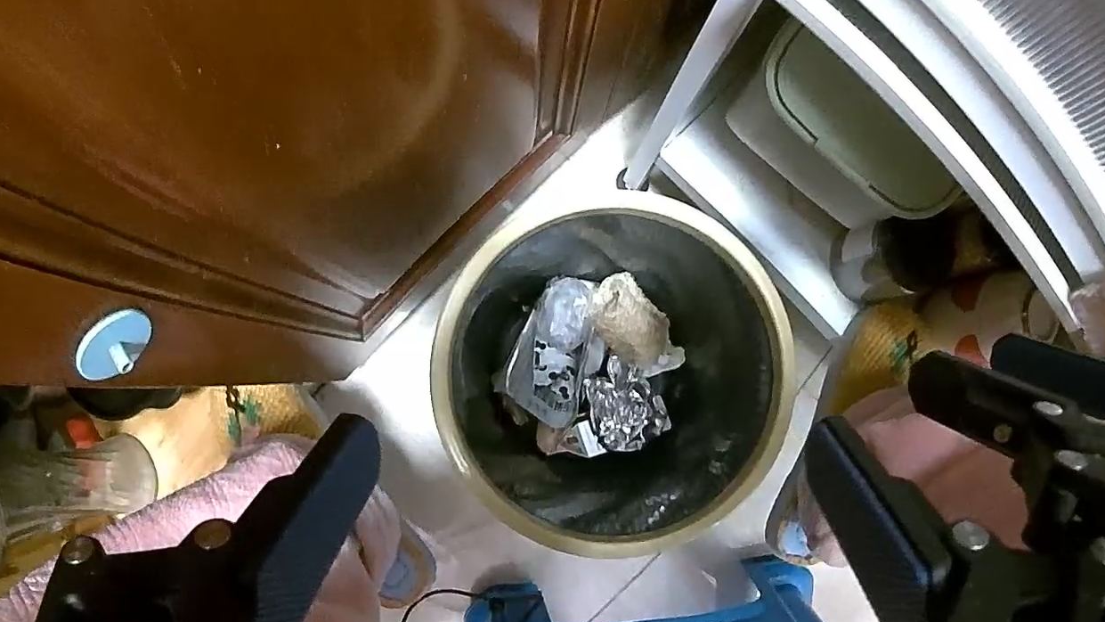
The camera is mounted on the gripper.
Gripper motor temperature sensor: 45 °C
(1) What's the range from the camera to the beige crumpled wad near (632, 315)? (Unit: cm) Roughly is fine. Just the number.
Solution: 50
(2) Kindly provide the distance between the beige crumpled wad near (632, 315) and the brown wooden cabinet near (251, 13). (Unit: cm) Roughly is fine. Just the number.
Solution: 42
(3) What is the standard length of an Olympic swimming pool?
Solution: An Olympic swimming pool is 50 metres long.
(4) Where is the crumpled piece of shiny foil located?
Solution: The crumpled foil is inside the round bin, next to other discarded items.
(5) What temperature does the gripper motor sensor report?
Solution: The gripper motor sensor reports a temperature of 45 °C.
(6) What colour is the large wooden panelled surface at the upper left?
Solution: The wooden panelled surface is brown.
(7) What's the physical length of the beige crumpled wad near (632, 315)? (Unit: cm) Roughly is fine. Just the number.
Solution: 11
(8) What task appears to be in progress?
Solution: Disposing of rubbish
